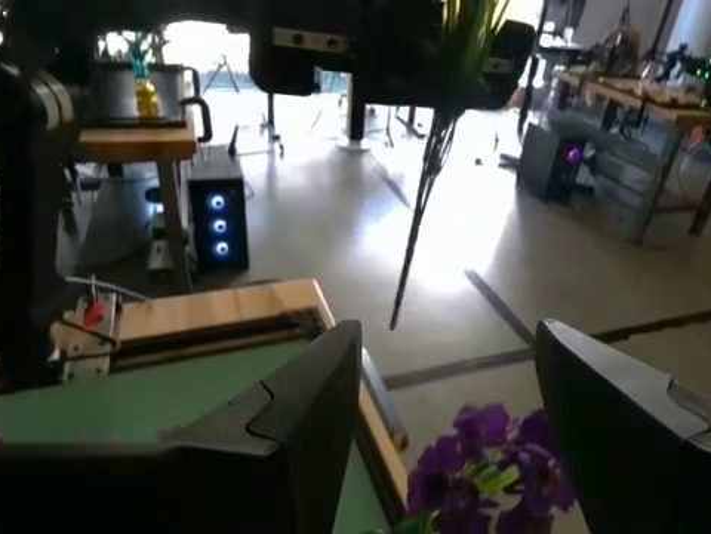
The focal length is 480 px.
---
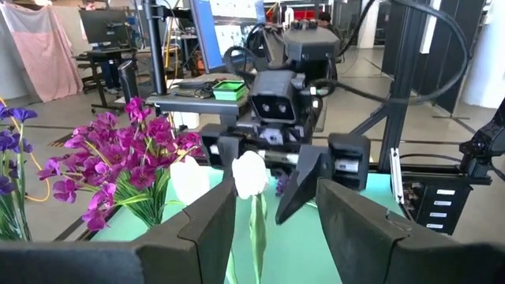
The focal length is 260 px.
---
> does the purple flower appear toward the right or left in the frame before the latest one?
Right
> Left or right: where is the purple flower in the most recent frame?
Left
